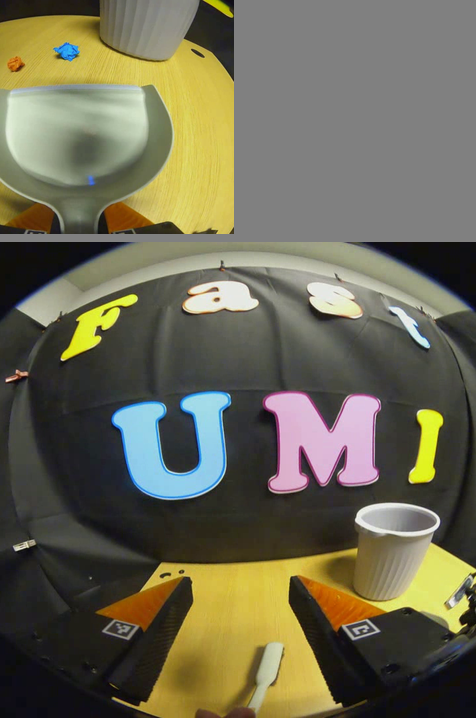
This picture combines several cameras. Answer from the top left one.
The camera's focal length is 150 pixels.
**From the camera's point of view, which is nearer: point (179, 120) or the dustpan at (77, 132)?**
dustpan at (77, 132)

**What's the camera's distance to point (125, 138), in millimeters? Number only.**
178

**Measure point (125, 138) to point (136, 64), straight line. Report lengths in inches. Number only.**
8.0

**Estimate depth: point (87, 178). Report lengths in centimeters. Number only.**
14.6

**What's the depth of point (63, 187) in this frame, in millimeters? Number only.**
129

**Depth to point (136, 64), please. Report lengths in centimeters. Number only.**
30.0

